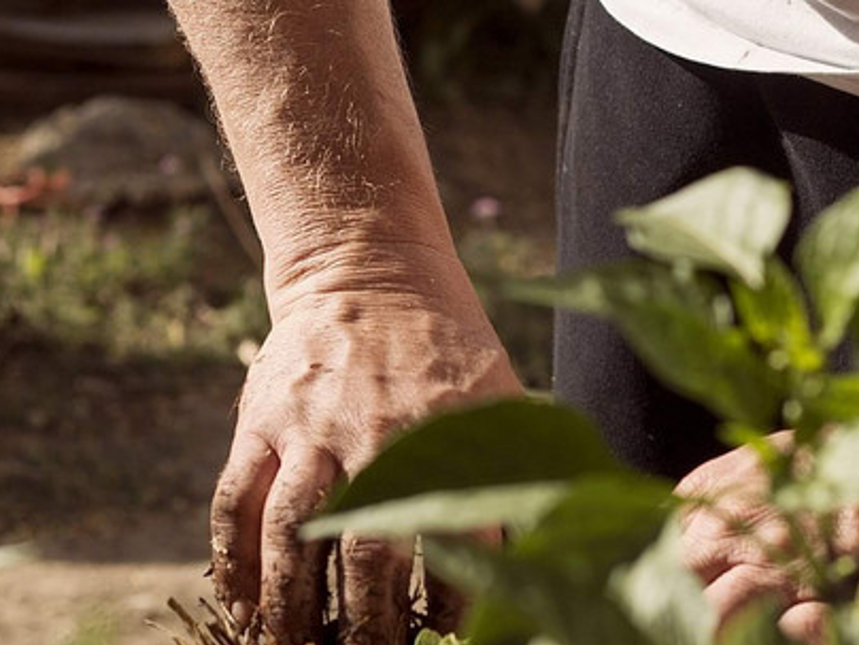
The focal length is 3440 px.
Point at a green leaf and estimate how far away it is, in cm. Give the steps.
Position in the image: (487, 505)
Endpoints: (300, 528), (668, 488)
Size in the image = sqrt((668 - 300)**2 + (528 - 488)**2) = 370 px
Physical size ~ 10.0 cm
Distance from the camera = focal length * physical size / size in the image = 3440 * 10.0 / 370 = 93.0 cm
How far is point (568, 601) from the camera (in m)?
0.932
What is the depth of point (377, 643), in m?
1.377
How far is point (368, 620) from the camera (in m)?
1.382
